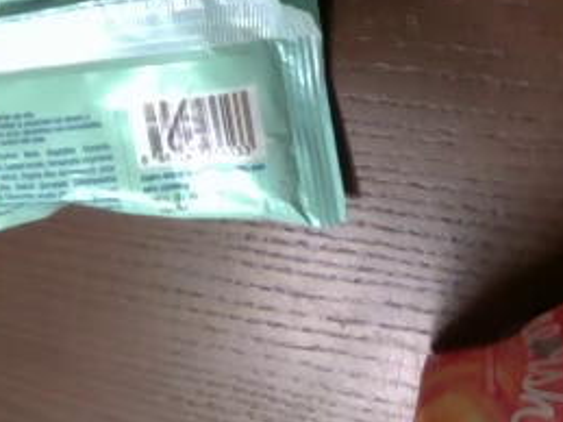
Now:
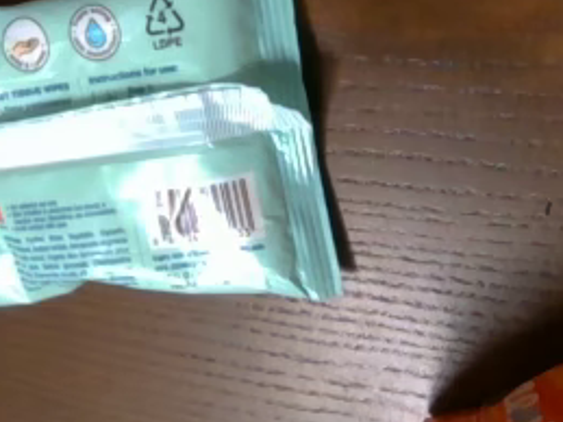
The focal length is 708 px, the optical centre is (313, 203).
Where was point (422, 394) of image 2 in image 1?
[425, 331]
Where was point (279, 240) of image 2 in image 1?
[281, 160]
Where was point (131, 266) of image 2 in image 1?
[116, 187]
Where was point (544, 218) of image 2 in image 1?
out of view
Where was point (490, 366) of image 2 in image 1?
[498, 300]
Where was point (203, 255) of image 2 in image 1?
[196, 175]
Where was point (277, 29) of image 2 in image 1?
out of view
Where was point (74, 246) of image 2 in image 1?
[53, 164]
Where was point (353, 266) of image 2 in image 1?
[357, 192]
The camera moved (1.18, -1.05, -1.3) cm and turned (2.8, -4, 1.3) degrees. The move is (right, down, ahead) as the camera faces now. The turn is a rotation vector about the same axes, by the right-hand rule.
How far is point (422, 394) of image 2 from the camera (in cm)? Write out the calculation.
Match in image 1: (425, 331)
Lens distortion: small
Without the rotation = (425, 331) rotated by (-2.8, 4, -1.3) degrees = (481, 366)
Shift in x = 481 − 422 = 59 px
Pixels from centre = 481 − 313 = 168 px
Depth = (focal length × move right − pixels from centre × move ahead) ÷ shift = (708 × 1.18 − 168 × (-1.3)) ÷ 59 = (835.44 − (-218.4)) ÷ 59 = 1053.84 ÷ 59 = 17.9 cm
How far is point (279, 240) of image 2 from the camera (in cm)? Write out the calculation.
Match in image 1: (281, 160)
Lens distortion: small
Without the rotation = (281, 160) rotated by (-2.8, 4, -1.3) degrees = (330, 195)
Shift in x = 330 − 279 = 51 px
Pixels from centre = 330 − 313 = 17 px
Depth = (focal length × move right − pixels from centre × move ahead) ÷ shift = (708 × 1.18 − 17 × (-1.3)) ÷ 51 = (835.44 − (-22.1)) ÷ 51 = 857.54 ÷ 51 = 16.8 cm
